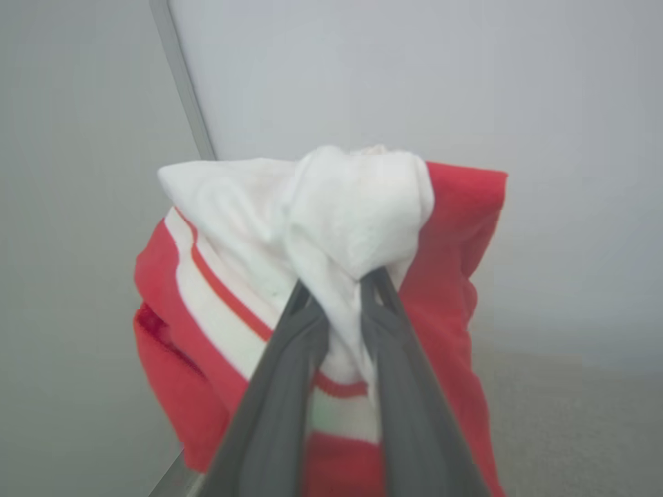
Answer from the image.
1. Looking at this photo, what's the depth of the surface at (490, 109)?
Roughly 0.391 metres.
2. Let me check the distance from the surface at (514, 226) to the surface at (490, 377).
Roughly 0.210 metres.
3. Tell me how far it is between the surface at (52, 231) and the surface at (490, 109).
Roughly 0.543 metres.
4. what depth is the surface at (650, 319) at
Roughly 0.420 metres.
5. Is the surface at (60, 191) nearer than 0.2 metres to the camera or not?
No.
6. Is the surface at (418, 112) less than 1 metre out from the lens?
Yes.
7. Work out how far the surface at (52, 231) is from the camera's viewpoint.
Roughly 0.413 metres.
